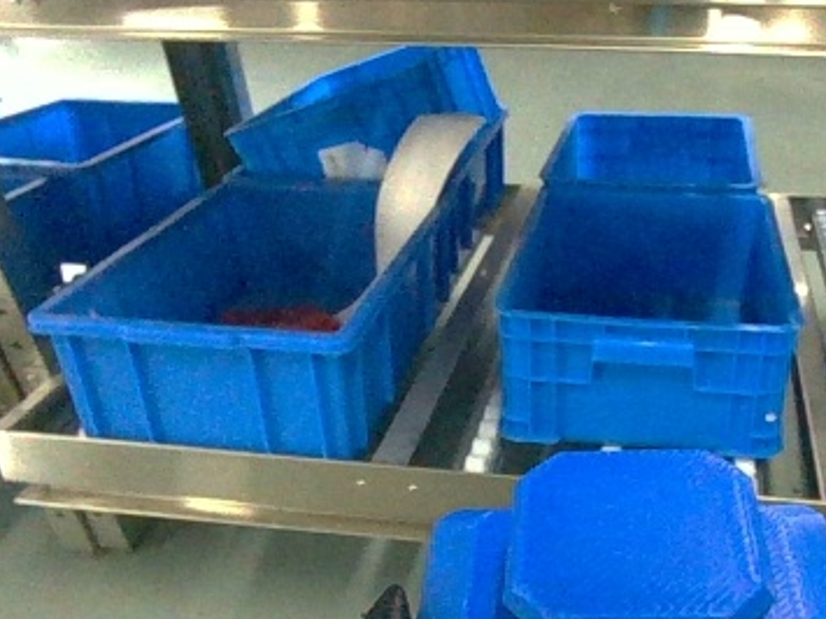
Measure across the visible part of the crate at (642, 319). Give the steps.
Physical size ≈ 31.2 cm
Endpoints: (498, 314), (798, 326)
Apparent size = √((798 - 498)² + (326 - 314)²) = 300 px
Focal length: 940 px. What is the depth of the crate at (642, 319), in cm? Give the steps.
Depth = focal length · physical size / apparent size = 940 · 31.2 / 300 = 97.8 cm
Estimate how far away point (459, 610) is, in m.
0.081
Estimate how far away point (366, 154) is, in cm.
141.7
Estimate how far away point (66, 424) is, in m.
1.133
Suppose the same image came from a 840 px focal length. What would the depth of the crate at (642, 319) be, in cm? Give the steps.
Depth = focal length · physical size / apparent size = 840 · 31.2 / 300 = 87.4 cm
